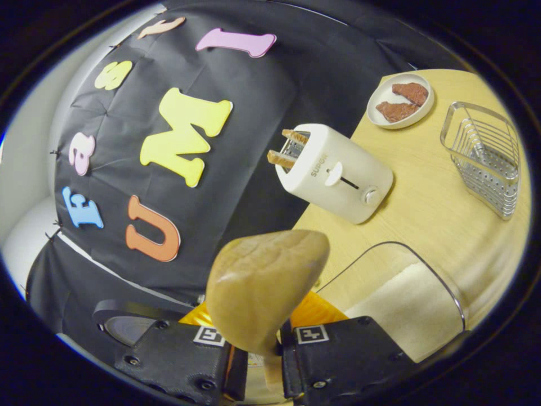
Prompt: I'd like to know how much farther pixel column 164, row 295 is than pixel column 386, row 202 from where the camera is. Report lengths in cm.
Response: 36.8 cm

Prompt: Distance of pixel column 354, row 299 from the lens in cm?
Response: 22.0 cm

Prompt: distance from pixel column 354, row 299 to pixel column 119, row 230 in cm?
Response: 91.5 cm

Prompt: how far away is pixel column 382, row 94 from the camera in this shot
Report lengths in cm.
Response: 31.6 cm

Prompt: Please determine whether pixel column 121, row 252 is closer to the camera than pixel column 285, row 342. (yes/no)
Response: no

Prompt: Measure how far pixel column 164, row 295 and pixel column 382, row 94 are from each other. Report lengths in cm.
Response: 116.9 cm

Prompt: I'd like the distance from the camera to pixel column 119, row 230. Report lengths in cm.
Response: 61.2 cm

